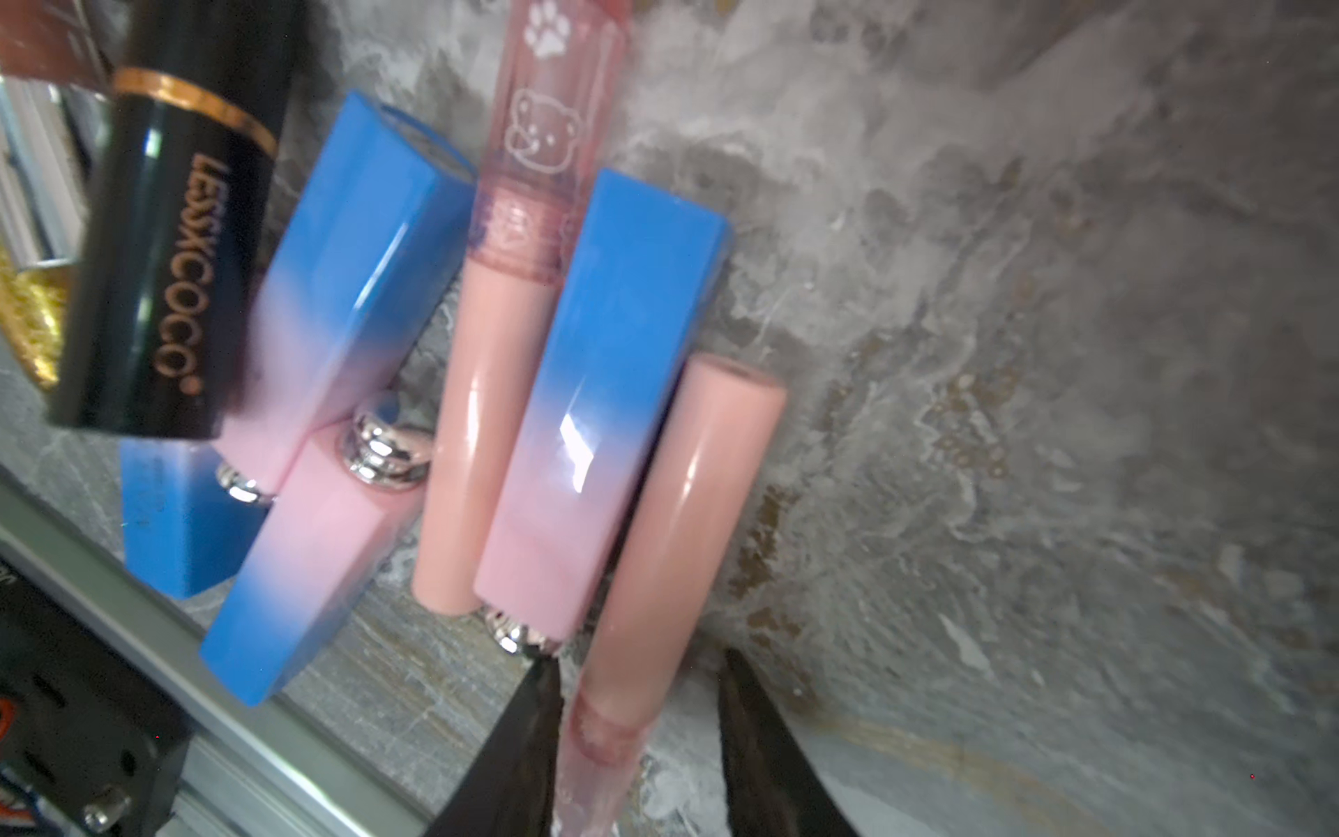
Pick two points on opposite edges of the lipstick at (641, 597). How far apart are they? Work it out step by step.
True size ~ 1.6 cm
Edges: (610, 586), (698, 617)
Size in the image = sqrt((698 - 610)**2 + (617 - 586)**2) = 93 px
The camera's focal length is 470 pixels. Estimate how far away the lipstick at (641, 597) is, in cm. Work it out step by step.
Depth = focal length * true size / size in the image = 470 * 1.6 / 93 = 8.1 cm
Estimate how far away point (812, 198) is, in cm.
7.3
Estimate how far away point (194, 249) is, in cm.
7.5
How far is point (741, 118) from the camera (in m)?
0.073
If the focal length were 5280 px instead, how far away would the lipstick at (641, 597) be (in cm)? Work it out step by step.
Depth = focal length * true size / size in the image = 5280 * 1.6 / 93 = 90.8 cm
